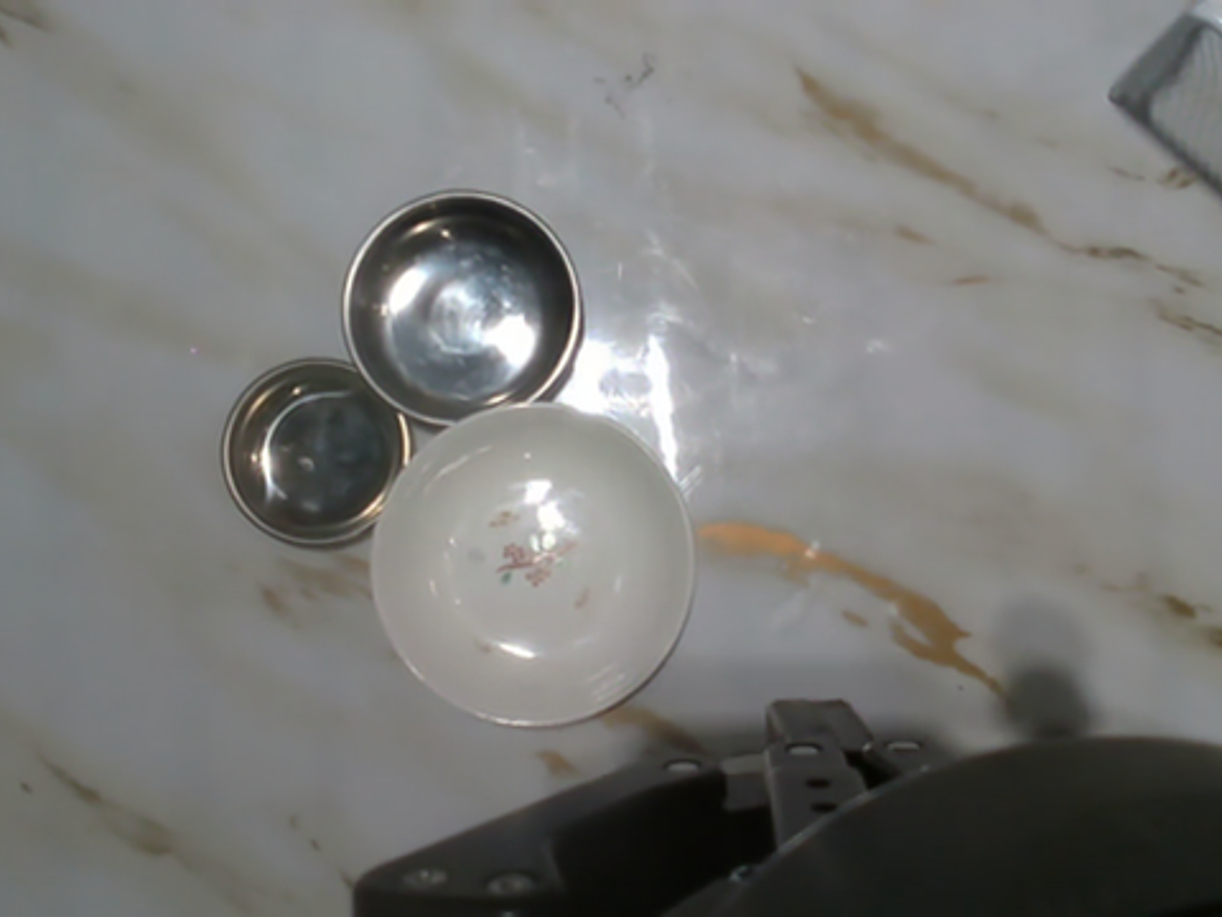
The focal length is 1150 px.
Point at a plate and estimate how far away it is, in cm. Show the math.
Location: (533, 538)
Opposite edges: (372, 565), (693, 565)
Span in pixels = 693 - 372 = 321 px
Physical span ≈ 10.4 cm
Depth = focal length * physical span / span in pixels = 1150 * 10.4 / 321 = 37.3 cm
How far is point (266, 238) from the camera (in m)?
0.392
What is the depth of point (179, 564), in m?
0.384
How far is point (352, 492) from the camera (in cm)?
38.0
